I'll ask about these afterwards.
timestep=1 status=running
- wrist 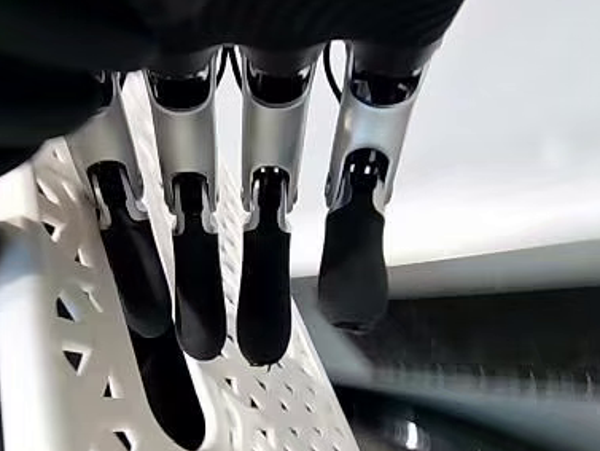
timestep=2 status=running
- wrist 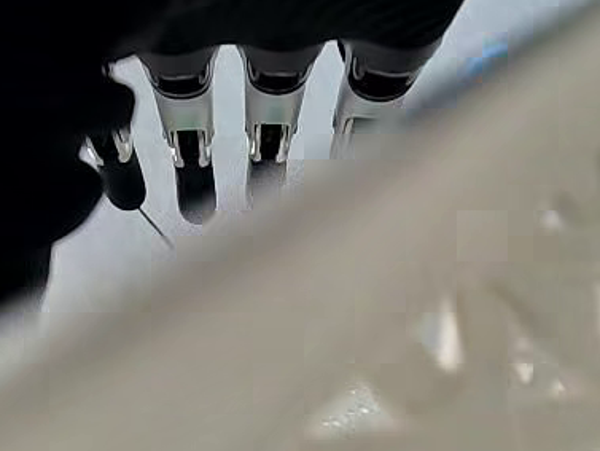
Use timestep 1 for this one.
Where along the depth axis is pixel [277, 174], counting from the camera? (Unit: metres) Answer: 0.111
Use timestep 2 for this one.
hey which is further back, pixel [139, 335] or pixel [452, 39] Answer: pixel [452, 39]
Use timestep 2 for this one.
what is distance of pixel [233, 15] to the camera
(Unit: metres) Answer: 0.078
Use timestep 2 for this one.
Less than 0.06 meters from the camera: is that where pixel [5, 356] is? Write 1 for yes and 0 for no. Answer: 0
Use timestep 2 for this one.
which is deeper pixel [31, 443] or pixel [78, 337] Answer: pixel [78, 337]
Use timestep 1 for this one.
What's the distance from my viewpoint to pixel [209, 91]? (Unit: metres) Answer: 0.103
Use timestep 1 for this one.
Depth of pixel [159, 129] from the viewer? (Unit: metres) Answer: 0.112
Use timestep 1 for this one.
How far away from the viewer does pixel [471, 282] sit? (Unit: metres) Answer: 0.221
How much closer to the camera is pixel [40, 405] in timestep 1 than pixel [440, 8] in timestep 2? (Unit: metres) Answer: 0.038
